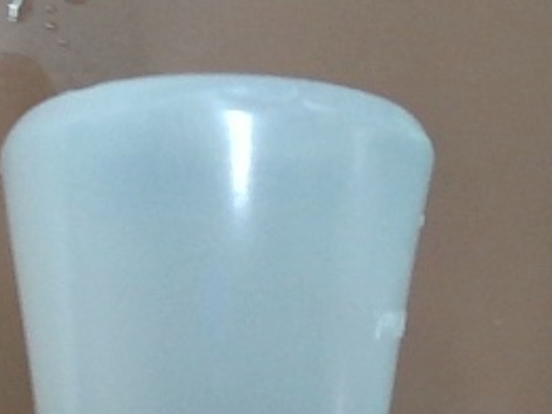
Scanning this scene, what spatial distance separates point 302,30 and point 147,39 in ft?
0.243

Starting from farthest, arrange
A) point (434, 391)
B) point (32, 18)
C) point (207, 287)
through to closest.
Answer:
point (434, 391), point (32, 18), point (207, 287)

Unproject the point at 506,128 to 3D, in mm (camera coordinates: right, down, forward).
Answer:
(120, -41, 428)

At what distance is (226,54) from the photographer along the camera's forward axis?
0.369 m

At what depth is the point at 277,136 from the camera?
0.337 feet

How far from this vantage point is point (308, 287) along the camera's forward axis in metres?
0.104

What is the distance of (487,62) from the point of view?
0.423 metres

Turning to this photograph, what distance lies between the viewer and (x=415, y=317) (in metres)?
0.406

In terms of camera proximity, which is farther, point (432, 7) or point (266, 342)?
point (432, 7)

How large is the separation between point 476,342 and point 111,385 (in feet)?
1.121

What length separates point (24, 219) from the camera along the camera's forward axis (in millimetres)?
111

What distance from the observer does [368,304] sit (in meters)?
0.108

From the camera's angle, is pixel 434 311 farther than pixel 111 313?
Yes

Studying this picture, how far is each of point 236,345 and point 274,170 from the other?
0.022 m

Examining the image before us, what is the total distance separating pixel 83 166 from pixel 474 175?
33.8 cm

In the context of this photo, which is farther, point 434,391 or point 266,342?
point 434,391

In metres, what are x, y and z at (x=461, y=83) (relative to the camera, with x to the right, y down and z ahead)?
(0.095, -0.063, 0.417)

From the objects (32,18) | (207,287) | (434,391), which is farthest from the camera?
(434,391)

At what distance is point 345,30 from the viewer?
1.288 ft

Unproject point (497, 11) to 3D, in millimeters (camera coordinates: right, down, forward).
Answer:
(116, -102, 426)

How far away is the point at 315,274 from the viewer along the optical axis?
104 millimetres

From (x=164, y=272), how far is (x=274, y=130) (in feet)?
0.073

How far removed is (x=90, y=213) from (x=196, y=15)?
273 mm
